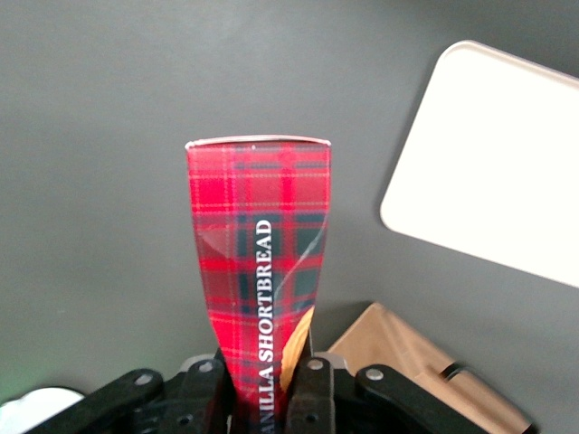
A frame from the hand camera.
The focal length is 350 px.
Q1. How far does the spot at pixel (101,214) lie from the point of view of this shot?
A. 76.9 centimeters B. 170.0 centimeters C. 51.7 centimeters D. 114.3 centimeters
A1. C

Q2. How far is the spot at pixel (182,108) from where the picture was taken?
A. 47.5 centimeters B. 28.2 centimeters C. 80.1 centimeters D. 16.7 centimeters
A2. A

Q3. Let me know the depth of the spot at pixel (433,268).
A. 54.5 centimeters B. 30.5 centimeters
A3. A

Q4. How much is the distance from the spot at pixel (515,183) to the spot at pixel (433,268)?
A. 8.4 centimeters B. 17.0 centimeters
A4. B

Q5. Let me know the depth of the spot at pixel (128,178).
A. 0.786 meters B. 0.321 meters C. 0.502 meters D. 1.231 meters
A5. C

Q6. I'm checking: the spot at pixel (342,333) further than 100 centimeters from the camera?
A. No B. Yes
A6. A

